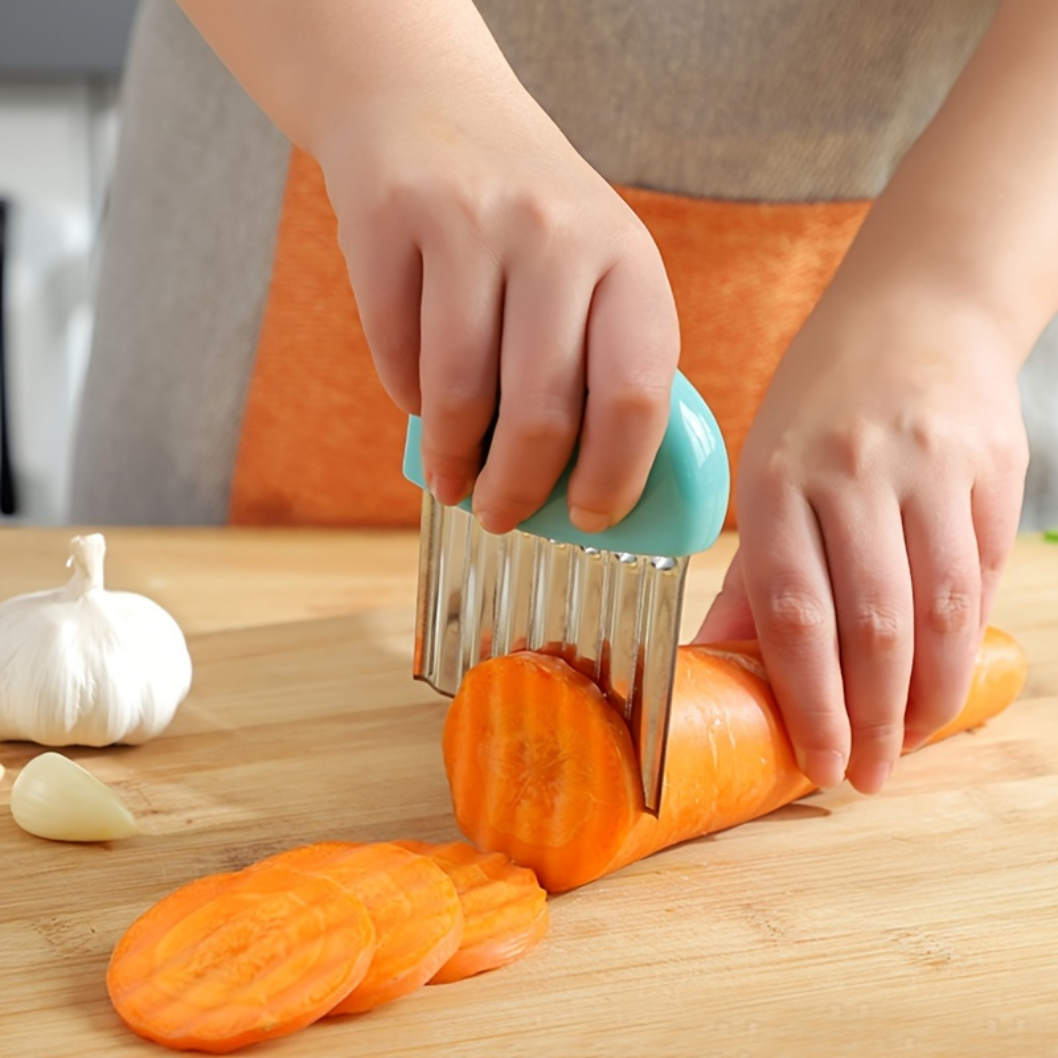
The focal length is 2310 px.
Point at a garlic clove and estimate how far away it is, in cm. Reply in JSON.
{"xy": [68, 803], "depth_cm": 59.7}
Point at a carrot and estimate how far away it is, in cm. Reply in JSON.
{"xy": [590, 771], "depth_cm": 58.3}
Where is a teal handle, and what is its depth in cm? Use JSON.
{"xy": [663, 499], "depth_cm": 53.5}
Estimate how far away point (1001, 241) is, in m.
0.68
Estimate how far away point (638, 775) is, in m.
0.58
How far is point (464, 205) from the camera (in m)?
0.51
